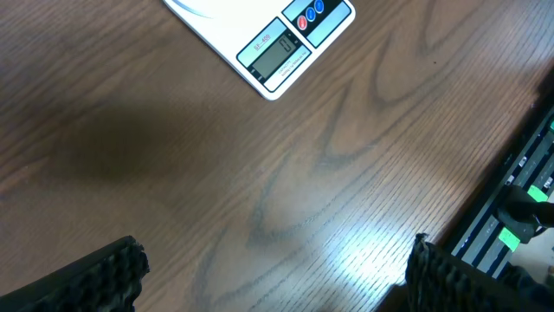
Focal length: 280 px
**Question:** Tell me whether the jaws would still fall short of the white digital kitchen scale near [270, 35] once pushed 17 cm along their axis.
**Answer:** Yes.

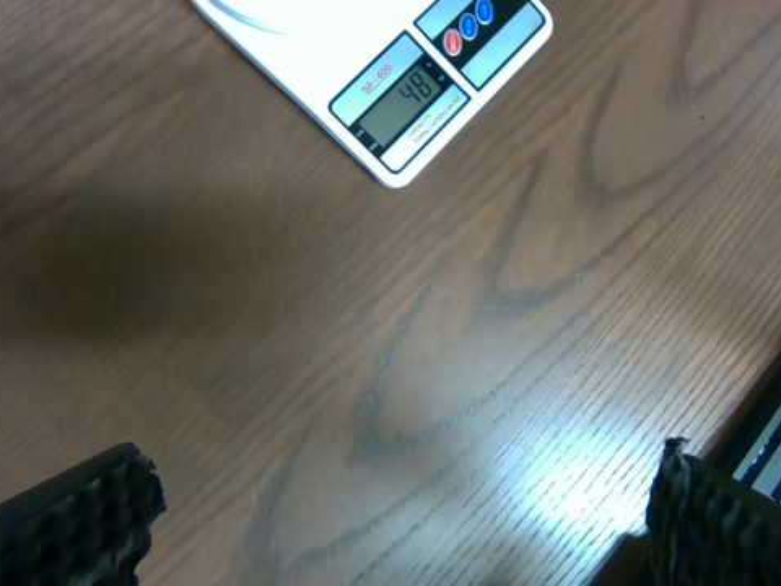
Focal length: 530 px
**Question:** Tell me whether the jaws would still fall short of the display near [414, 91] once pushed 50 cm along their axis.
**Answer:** No.

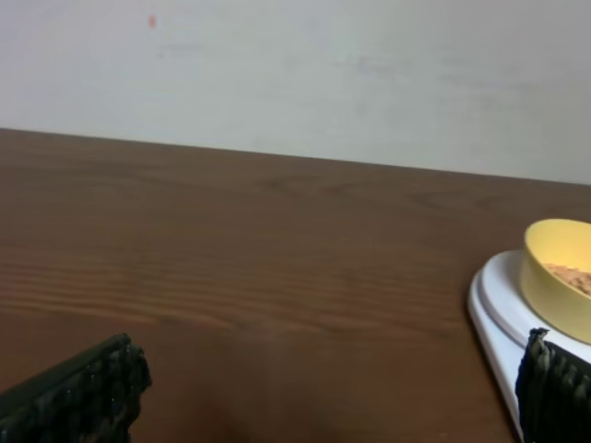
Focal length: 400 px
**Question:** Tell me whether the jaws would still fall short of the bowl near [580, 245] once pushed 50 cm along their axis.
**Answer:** No.

